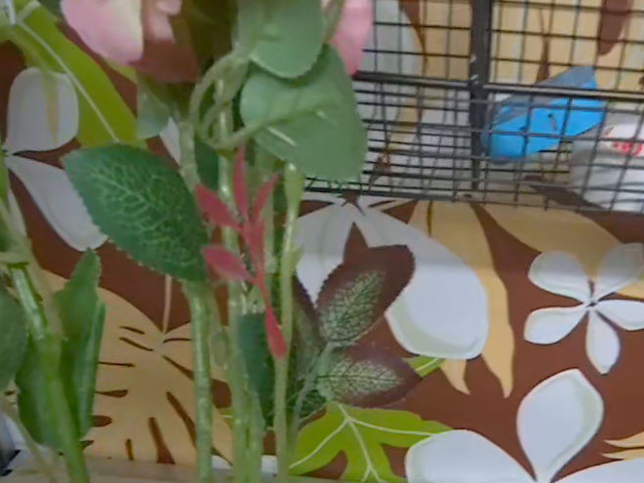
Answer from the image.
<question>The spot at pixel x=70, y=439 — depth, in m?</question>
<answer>I'd say 0.187 m.</answer>
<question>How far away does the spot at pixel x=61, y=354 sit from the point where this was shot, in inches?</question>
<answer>I'd say 7.5 in.</answer>
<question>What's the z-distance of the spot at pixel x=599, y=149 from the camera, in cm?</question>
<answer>Maybe 27.0 cm.</answer>
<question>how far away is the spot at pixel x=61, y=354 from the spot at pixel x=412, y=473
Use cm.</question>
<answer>Approximately 39.1 cm.</answer>
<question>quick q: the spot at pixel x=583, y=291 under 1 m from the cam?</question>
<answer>yes</answer>
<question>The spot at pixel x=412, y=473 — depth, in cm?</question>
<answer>52.1 cm from the camera.</answer>
